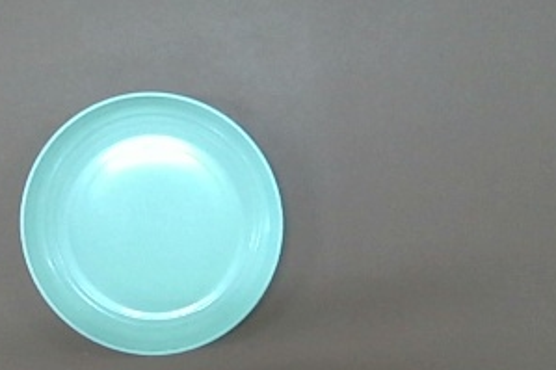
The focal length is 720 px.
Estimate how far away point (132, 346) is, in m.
0.557
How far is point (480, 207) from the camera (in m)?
0.553
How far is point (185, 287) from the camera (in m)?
0.559
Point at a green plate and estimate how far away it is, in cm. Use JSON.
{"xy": [151, 205], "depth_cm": 55.1}
